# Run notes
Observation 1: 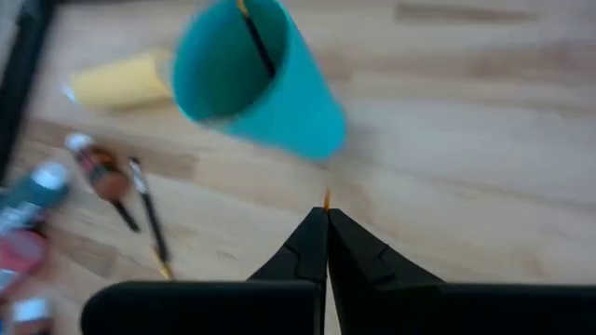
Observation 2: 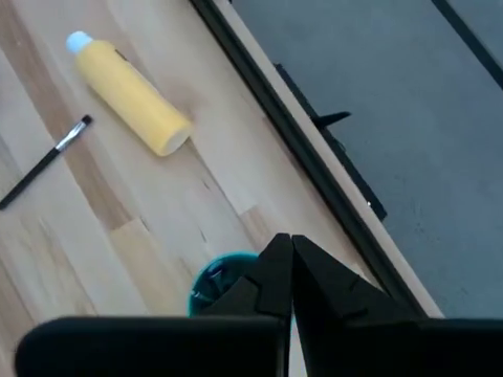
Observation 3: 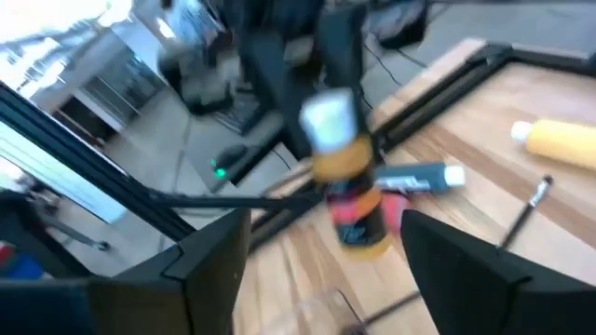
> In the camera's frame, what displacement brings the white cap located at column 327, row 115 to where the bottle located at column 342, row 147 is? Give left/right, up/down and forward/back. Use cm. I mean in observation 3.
0.8 cm right; 1.6 cm down; 0.3 cm forward
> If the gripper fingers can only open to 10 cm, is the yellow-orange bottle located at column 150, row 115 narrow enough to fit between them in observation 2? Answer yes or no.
yes
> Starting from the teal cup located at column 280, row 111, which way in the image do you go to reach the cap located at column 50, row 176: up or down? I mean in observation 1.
down
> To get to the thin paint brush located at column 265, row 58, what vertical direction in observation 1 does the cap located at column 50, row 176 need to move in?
up
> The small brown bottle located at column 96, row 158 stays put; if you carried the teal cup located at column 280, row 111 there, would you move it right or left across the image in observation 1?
left
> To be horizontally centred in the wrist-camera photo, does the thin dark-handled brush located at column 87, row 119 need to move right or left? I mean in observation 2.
right
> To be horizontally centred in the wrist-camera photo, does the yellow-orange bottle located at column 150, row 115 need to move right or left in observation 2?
right
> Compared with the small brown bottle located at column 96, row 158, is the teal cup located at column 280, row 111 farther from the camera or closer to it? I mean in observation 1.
closer
